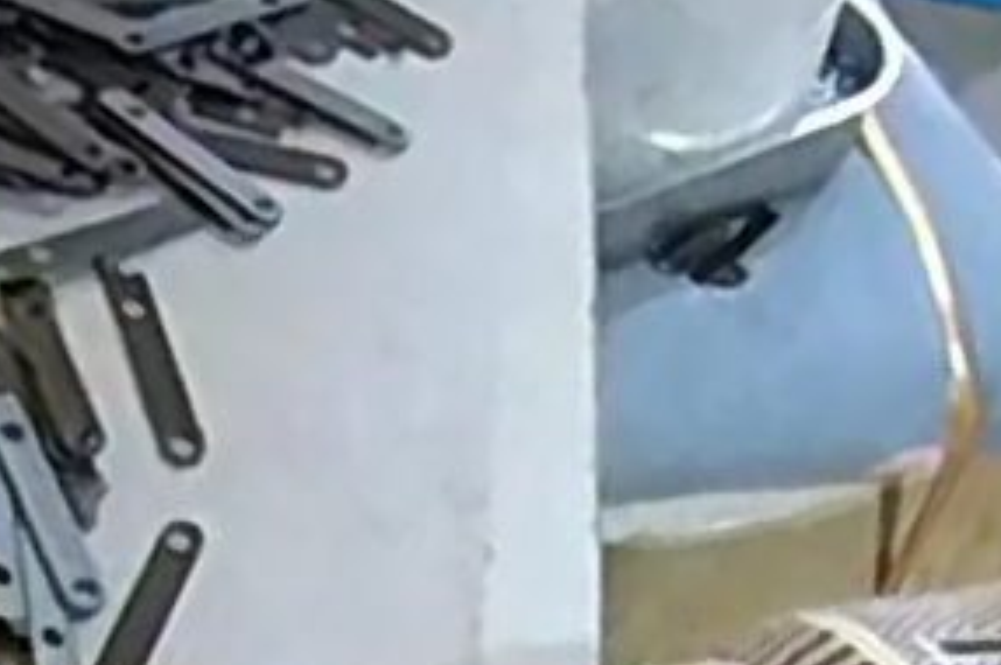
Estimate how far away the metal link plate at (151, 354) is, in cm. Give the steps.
Opposite edges: (116, 263), (188, 468)
True size ≈ 4.3 cm
Size in the image = √((188 - 116)² + (468 - 263)²) = 217 px
Focal length ≈ 2230 px
Depth = focal length × true size / size in the image = 2230 × 4.3 / 217 = 44.2 cm
